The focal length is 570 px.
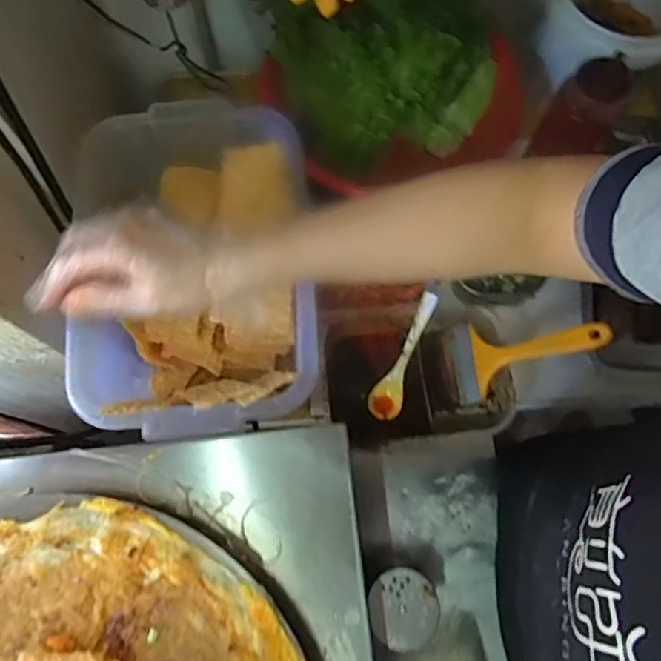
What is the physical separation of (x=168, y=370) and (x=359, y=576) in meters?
0.338

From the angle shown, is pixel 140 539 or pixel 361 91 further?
pixel 361 91

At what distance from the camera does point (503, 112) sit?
685mm

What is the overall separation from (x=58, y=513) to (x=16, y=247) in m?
0.235

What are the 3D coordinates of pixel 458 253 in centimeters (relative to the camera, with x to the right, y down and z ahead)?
(8.3, -5.0, 37.2)

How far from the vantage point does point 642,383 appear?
638 mm

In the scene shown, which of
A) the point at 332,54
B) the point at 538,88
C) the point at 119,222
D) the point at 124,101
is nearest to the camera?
the point at 119,222

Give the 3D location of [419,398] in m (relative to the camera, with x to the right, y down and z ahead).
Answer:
(0.097, 0.074, 0.622)

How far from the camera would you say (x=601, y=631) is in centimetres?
27.7

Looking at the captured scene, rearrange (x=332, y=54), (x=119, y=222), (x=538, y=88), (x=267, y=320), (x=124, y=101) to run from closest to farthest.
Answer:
(x=119, y=222)
(x=267, y=320)
(x=332, y=54)
(x=538, y=88)
(x=124, y=101)

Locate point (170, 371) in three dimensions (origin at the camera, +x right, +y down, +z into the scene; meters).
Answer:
(-0.184, 0.047, 0.655)

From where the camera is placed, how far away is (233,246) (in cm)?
37.3

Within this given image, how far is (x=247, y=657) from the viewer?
0.377 meters

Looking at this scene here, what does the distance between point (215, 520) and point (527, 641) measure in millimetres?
242

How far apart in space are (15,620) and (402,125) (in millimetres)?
604

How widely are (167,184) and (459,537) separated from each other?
0.481 m

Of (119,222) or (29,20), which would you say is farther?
(29,20)

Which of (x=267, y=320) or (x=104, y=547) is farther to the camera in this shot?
(x=267, y=320)

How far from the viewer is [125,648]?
0.379 metres

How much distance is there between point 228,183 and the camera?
58.4cm

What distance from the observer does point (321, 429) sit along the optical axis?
44.9 centimetres

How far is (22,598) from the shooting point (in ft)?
1.273

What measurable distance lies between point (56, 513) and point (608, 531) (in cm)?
35.1
